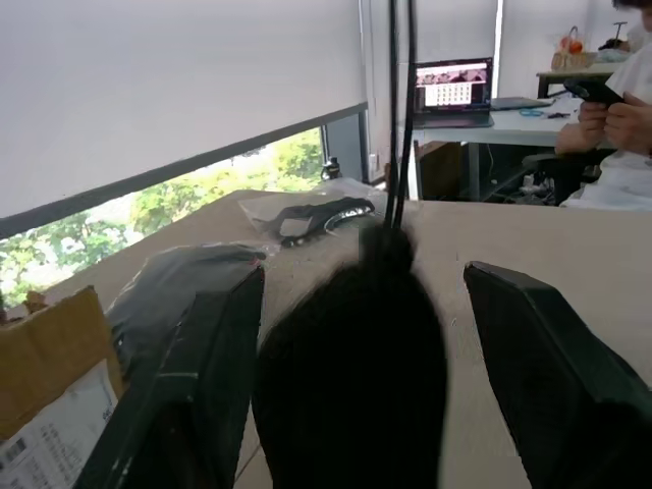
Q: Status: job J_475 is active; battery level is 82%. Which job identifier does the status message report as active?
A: The active job identifier is J_475.
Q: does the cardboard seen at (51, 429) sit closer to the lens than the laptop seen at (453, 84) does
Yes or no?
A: Yes
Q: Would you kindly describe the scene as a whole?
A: A light brown table stands beside a window whose blind is partly lowered, with green foliage visible beneath it. A cardboard box and plastic-wrapped items rest near the window, and a dark object hangs from black cords in the foreground. In the background, an open laptop stands on a white desk while a person in white looks at a handheld device.
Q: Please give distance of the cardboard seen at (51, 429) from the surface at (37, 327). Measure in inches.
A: 2.2
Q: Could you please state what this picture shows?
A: The picture shows a dark, pouch-like object hanging from black cords between two black gripper jaws, above a light brown table in a bright room.
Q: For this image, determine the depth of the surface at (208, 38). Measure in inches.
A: 32.1
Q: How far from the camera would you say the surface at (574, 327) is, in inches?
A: 2.6
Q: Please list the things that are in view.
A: In view are black gripper jaws, a dark object on cords, a cardboard box, plastic-wrapped items, a table, an open laptop, a basket, window blinds and a person holding a phone-like device.
